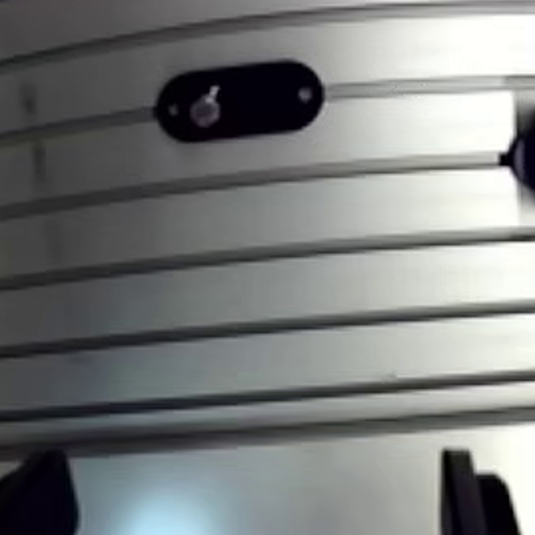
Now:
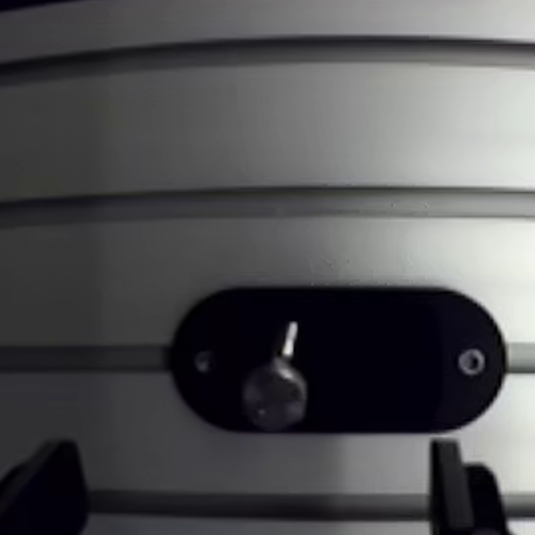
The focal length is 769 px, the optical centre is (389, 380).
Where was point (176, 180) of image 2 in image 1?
[153, 24]
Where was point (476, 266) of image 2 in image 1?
[308, 48]
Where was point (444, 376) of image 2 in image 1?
[293, 102]
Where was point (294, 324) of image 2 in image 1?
[216, 86]
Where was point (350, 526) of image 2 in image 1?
[256, 187]
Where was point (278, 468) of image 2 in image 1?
[217, 161]
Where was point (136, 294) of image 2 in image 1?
[138, 83]
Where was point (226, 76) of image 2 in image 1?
out of view
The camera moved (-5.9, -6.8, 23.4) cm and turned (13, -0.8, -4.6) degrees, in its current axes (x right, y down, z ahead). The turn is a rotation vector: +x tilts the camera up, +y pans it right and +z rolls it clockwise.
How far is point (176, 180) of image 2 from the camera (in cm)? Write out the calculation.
Match in image 1: (153, 24)
Lens distortion: too large to triangulate
Depth ≈ 23.3 cm
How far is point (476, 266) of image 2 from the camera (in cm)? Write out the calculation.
Match in image 1: (308, 48)
Lens distortion: too large to triangulate
Depth ≈ 24.0 cm
